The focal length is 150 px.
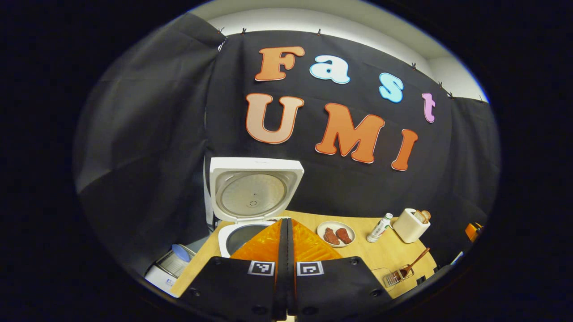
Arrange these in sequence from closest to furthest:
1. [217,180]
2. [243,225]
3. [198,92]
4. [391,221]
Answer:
1. [217,180]
2. [243,225]
3. [198,92]
4. [391,221]

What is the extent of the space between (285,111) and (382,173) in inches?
27.70

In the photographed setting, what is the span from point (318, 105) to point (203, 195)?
3.291 feet

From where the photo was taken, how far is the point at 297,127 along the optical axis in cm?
72.8

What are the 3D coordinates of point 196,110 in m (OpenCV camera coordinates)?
(-0.533, -0.345, 0.662)

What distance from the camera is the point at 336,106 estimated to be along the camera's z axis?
662 mm

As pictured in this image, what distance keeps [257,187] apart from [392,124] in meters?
0.82

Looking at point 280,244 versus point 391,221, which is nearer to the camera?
point 280,244

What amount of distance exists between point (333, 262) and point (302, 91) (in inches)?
30.74

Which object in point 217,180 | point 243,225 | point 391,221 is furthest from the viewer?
point 391,221

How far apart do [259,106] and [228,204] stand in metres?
0.61

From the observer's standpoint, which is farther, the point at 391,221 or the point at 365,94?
the point at 391,221

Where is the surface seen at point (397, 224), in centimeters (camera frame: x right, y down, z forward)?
(65.5, 41.6, 58.2)

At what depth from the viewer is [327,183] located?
0.80 metres

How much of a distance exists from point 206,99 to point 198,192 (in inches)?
27.70

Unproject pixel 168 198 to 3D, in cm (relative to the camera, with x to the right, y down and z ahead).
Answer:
(-62.8, 21.7, 53.9)

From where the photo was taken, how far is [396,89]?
22.58 inches

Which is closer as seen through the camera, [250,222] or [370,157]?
[250,222]

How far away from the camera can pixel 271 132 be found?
76.0 centimetres

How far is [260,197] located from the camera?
1.246 ft

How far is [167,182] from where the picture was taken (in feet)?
1.76

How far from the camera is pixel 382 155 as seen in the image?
709mm

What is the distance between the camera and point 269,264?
0.206ft
